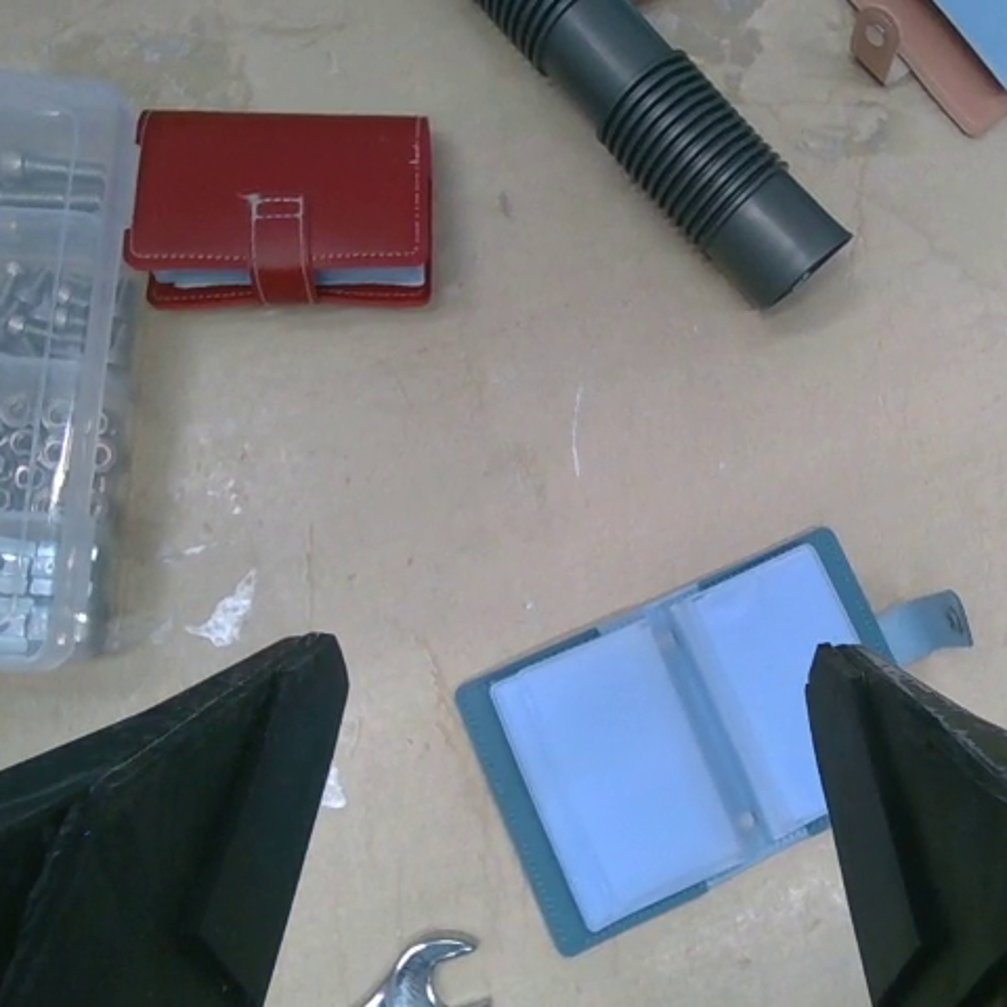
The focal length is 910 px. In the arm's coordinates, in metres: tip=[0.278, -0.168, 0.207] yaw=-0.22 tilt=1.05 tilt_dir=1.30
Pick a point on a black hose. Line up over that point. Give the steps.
Black hose: at (672, 131)
Spot straight below the gripper: (545, 680)
Gap right in the image ≈ 0.041 m
Gap up in the image ≈ 0.201 m
Image right, in the arm's axes = (cos(yaw), sin(yaw)) = (cos(-0.22), sin(-0.22)) = (0.976, -0.218)
Image up, in the arm's axes = (-sin(yaw), cos(yaw)) = (0.218, 0.976)
Move = gap right × image right + gap up × image up = 0.041 × (0.976, -0.218) + 0.201 × (0.218, 0.976) = (0.084, 0.187) m
Target = tip + move = (0.278, -0.168) + (0.084, 0.187) = (0.362, 0.019) m
Distance to move = √(0.084² + 0.187²) = 0.205 m
Lined up already (within 0.02 m)? 0.205 ≥ 0.02, so no
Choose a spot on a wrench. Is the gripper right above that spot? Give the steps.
Wrench: at (439, 949)
Spot straight below the gripper: (545, 680)
Gap right in the image ≈ -0.034 m
Gap up in the image ≈ -0.094 m
Image right, in the arm's axes = (cos(yaw), sin(yaw)) = (cos(-0.22), sin(-0.22)) = (0.976, -0.218)
Image up, in the arm's axes = (-sin(yaw), cos(yaw)) = (0.218, 0.976)
Move = gap right × image right + gap up × image up = -0.034 × (0.976, -0.218) + (-0.094) × (0.218, 0.976) = (-0.054, -0.084) m
Target = tip + move = (0.278, -0.168) + (-0.054, -0.084) = (0.224, -0.252) m
Distance to move = √((-0.054)² + (-0.084)²) = 0.100 m
Lined up (within 0.02 m)? 0.100 ≥ 0.02, so no
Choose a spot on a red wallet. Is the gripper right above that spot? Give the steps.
Red wallet: at (284, 198)
Spot straight below the gripper: (545, 680)
Gap right in the image ≈ -0.099 m
Gap up in the image ≈ 0.166 m
Image right, in the arm's axes = (cos(yaw), sin(yaw)) = (cos(-0.22), sin(-0.22)) = (0.976, -0.218)
Image up, in the arm's axes = (-sin(yaw), cos(yaw)) = (0.218, 0.976)
Move = gap right × image right + gap up × image up = -0.099 × (0.976, -0.218) + 0.166 × (0.218, 0.976) = (-0.060, 0.184) m
Target = tip + move = (0.278, -0.168) + (-0.060, 0.184) = (0.218, 0.016) m
Distance to move = √((-0.060)² + 0.184²) = 0.194 m
Lined up (within 0.02 m)? 0.194 ≥ 0.02, so no
